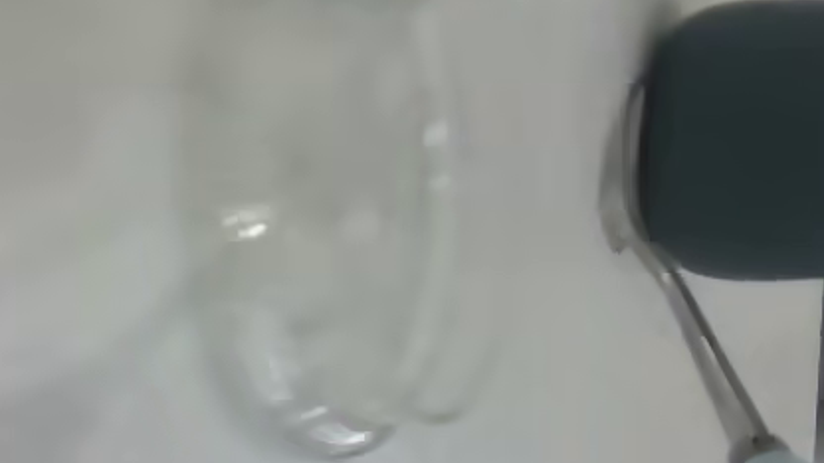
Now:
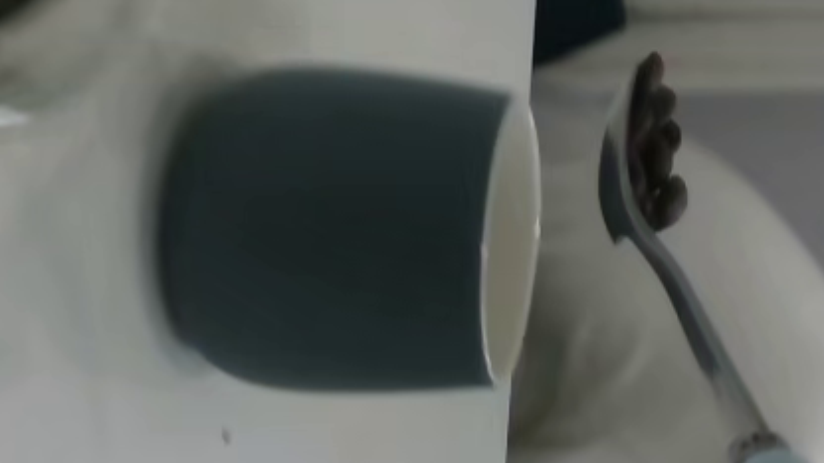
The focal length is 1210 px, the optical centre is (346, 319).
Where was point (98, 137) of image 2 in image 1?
[612, 67]
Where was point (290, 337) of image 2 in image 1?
[762, 230]
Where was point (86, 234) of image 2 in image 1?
[604, 144]
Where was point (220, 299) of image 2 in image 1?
[697, 203]
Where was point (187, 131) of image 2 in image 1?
[660, 70]
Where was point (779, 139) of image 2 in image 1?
out of view
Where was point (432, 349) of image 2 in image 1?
out of view
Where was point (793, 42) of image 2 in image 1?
out of view
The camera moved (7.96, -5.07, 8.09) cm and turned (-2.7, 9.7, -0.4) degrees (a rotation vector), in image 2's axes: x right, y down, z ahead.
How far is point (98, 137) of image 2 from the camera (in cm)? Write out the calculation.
In image 1: (612, 67)
Lens distortion: small
With the camera's turn undone = (612, 67) rotated by (2.7, -9.7, 0.4) degrees = (407, 14)
Parallax in x = 407 − 98 = 309 px
Pixels from centre = 407 − 346 = 61 px
Depth = (focal length × move right − pixels from centre × move ahead) / parallax = (1210 × 7.96 − 61 × 8.09) / 309 = (9631.6 − 493.49) / 309 = 9138.11 / 309 = 29.6 cm
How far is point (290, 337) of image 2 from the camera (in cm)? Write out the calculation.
In image 1: (762, 230)
Lens distortion: small
With the camera's turn undone = (762, 230) rotated by (2.7, -9.7, 0.4) degrees = (546, 179)
Parallax in x = 546 − 290 = 256 px
Pixels from centre = 546 − 346 = 200 px
Depth = (focal length × move right − pixels from centre × move ahead) / parallax = (1210 × 7.96 − 200 × 8.09) / 256 = (9631.6 − 1618) / 256 = 8013.6 / 256 = 31.3 cm
